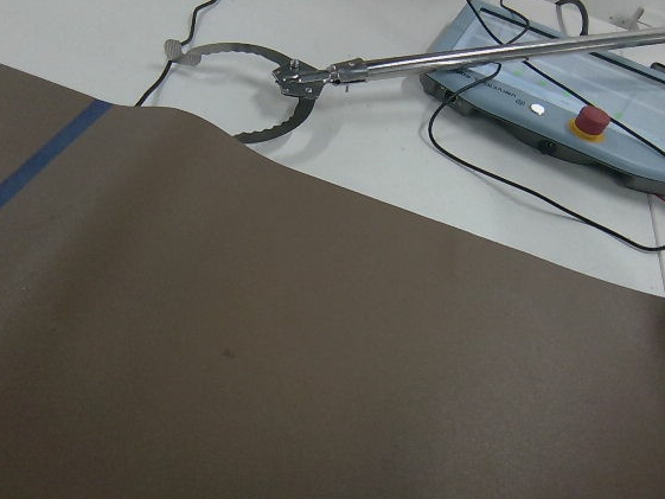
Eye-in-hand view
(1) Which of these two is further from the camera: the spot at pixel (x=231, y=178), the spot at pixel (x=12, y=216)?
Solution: spot at pixel (x=231, y=178)
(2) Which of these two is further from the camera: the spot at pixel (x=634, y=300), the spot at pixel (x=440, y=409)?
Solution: spot at pixel (x=634, y=300)
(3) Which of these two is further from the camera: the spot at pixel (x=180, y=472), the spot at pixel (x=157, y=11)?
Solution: spot at pixel (x=157, y=11)
